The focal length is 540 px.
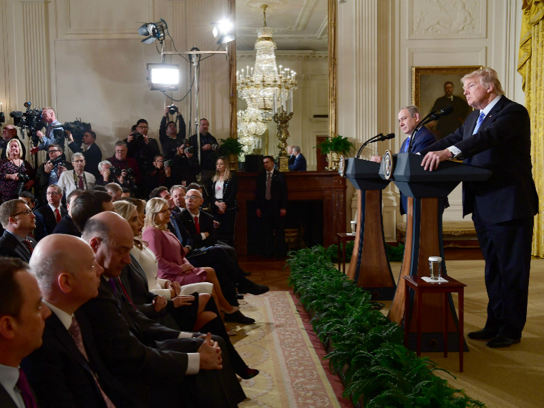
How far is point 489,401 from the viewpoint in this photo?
2.68m

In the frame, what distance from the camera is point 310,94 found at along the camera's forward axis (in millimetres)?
8742

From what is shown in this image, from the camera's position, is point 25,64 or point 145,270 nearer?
point 145,270

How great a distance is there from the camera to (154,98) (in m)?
8.42

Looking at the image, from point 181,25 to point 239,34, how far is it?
0.91 meters

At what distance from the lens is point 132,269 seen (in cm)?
282

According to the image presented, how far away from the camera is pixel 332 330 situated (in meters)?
3.29

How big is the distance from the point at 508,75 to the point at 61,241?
870 centimetres

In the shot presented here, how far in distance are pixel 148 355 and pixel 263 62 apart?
23.6ft

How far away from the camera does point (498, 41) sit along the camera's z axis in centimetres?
875

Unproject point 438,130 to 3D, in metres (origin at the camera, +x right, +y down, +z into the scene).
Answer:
(2.72, -1.20, 8.80)

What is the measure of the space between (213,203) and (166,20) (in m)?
3.13

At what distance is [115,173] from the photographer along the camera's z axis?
266 inches

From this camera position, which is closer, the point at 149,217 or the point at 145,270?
the point at 145,270

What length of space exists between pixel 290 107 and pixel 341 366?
20.2 ft

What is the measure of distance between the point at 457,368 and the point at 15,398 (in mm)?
2584

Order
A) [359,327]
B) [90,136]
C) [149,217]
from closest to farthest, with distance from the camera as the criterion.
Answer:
[359,327] < [149,217] < [90,136]

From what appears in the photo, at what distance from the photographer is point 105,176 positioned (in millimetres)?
6578

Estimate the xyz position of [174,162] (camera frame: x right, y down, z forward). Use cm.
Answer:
(-135, -58, 747)

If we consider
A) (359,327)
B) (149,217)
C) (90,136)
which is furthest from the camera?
(90,136)

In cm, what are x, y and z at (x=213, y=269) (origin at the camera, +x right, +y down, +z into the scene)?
(-47, 53, 433)

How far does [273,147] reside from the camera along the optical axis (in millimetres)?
8586

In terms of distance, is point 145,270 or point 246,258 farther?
point 246,258
